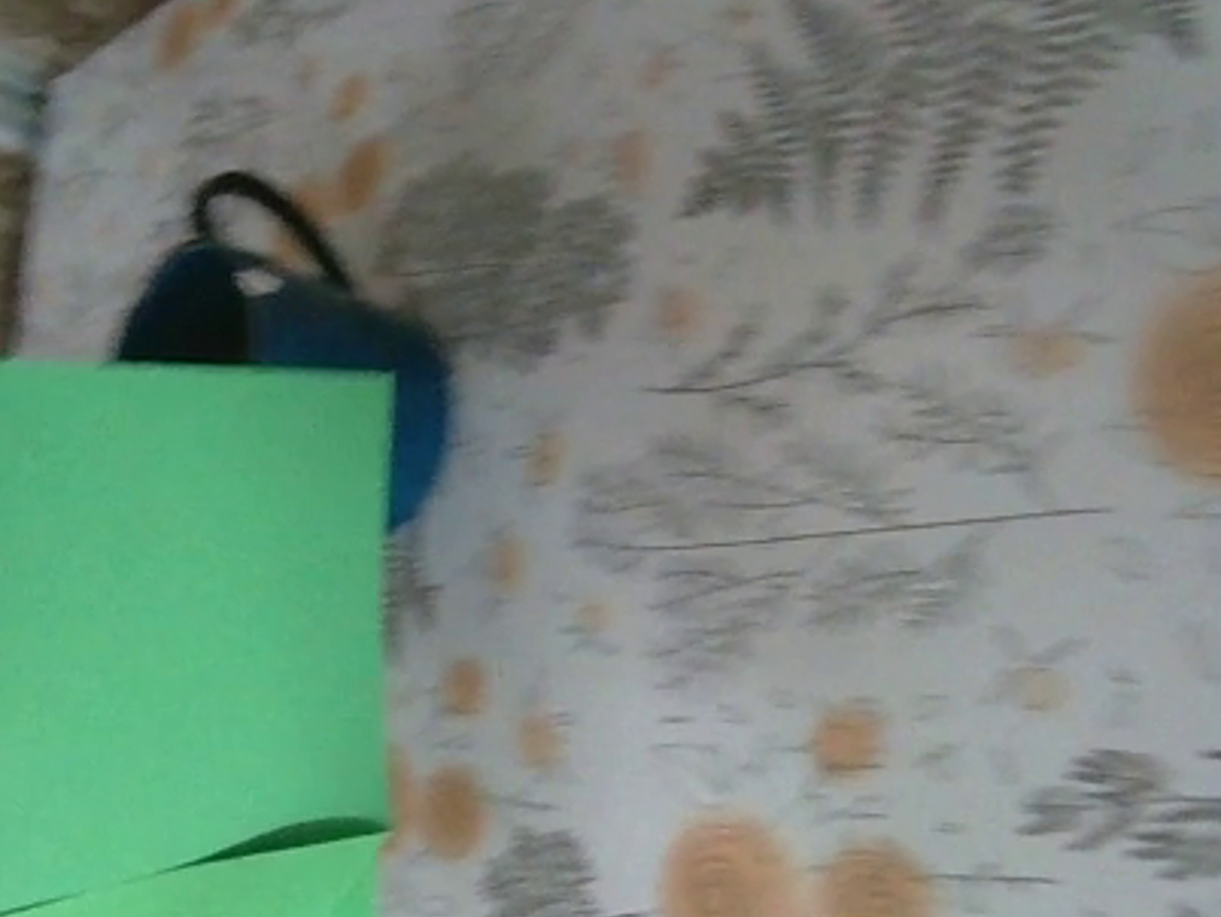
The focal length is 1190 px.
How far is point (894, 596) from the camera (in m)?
0.287
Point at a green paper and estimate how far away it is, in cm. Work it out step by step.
Position in the image: (141, 545)
Edges: (141, 368), (141, 876)
Span in pixels = 876 - 368 = 508 px
Physical span: about 9.9 cm
Depth = focal length * physical span / span in pixels = 1190 * 9.9 / 508 = 23.2 cm
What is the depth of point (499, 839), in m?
0.362
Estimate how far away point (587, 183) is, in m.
0.378
